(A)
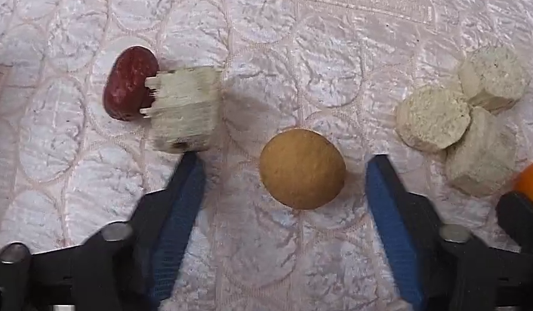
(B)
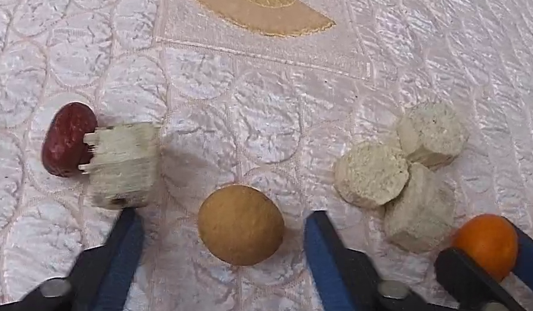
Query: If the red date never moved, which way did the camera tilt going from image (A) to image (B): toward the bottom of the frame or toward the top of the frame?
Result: toward the top of the frame
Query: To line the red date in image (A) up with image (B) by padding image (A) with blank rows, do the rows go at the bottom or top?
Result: top
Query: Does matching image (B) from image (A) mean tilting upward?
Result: yes
